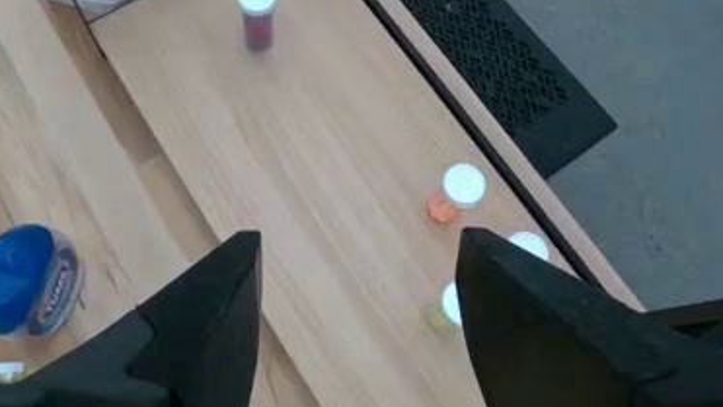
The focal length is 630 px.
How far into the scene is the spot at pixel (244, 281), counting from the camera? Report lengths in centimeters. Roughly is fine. Approximately 9 centimeters
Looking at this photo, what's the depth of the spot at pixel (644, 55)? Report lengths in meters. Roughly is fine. Approximately 1.59 meters
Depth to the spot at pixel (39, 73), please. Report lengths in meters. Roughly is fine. Approximately 0.50 meters
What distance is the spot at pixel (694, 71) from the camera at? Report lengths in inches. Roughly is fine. Approximately 63 inches
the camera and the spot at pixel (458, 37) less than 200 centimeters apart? Yes
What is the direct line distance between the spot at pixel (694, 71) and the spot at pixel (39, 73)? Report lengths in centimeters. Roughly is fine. Approximately 155 centimeters
